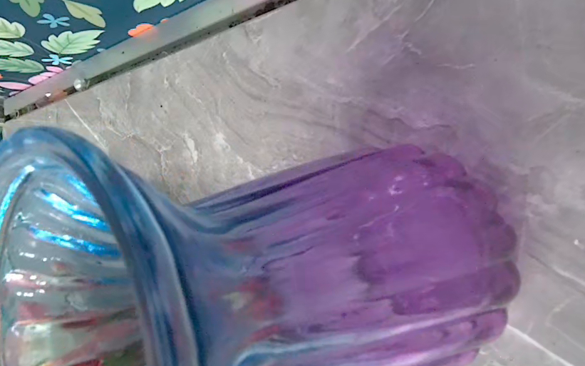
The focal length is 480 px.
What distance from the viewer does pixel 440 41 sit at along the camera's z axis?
0.904ft

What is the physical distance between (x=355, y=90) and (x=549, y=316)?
0.14 metres

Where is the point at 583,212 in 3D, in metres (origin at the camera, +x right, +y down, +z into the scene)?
(0.122, 0.012, 0.244)

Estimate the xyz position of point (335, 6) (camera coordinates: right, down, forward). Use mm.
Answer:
(24, -101, 308)

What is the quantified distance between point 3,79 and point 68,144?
1.713ft

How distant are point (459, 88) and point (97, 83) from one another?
0.34 m

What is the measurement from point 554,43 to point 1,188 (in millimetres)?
243

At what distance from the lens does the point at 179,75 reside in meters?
0.38

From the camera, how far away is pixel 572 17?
0.25m

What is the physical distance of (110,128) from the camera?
42.8cm

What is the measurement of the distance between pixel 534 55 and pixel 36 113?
482mm

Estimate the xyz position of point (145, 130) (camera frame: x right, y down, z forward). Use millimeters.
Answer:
(-128, -43, 402)

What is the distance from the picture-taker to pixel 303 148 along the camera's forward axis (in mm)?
318

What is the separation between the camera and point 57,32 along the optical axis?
0.41 metres

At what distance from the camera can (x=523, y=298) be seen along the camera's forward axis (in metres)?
0.26

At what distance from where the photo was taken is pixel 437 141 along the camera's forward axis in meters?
0.28

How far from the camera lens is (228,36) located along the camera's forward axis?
35.4cm
